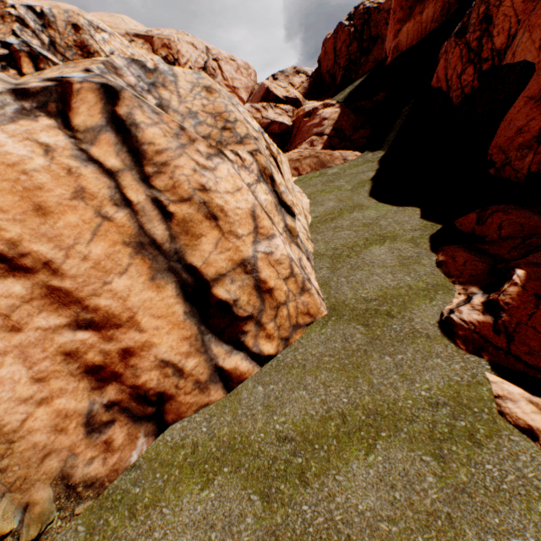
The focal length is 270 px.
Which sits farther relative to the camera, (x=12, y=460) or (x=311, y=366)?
(x=311, y=366)

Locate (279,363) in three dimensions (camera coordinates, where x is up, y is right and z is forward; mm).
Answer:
(-2302, 221, 6727)

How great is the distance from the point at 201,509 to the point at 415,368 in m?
4.90

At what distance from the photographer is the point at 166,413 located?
571cm

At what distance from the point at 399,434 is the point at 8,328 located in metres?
7.09

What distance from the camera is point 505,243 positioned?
7.96 metres

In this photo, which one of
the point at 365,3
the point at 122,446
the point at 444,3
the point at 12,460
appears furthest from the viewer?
the point at 365,3

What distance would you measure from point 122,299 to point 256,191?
4701mm

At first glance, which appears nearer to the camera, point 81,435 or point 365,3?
point 81,435

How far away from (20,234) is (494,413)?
9.10m

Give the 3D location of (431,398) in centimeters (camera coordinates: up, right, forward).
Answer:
(-251, 316, 530)

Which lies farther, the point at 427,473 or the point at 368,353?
the point at 368,353

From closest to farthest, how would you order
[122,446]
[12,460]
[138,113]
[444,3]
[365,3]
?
[12,460], [122,446], [138,113], [444,3], [365,3]

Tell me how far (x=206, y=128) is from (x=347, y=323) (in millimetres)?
7274

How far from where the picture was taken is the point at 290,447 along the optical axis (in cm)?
513

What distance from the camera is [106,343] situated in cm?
529

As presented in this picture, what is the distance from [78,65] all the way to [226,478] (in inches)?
407

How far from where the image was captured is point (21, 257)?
15.9 ft

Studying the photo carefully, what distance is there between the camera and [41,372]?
186 inches

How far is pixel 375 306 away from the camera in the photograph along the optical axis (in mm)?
7477

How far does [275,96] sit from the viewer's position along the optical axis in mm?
28844

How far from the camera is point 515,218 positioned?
26.6 ft

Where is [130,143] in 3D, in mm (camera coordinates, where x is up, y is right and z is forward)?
(2848, -3131, 6055)
